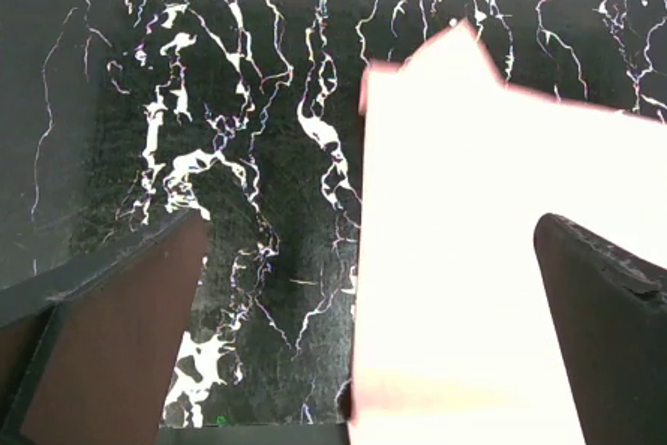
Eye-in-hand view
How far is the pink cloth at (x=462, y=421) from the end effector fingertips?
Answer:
The gap is 25.1 centimeters.
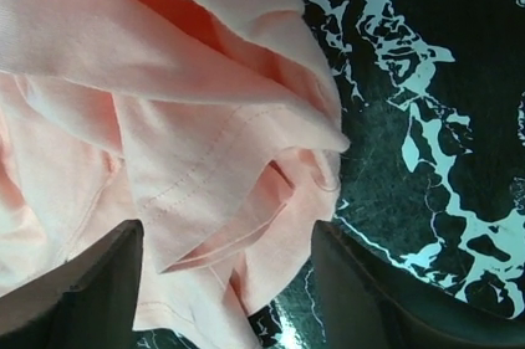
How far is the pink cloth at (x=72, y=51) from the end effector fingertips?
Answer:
The gap is 6.9 centimeters.
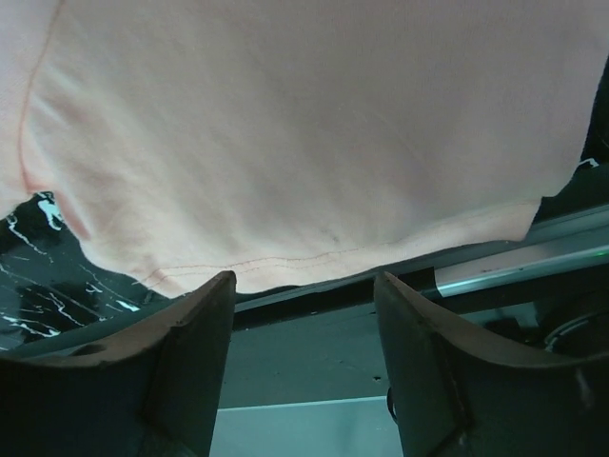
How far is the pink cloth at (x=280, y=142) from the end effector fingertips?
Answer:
The gap is 5.6 centimeters.
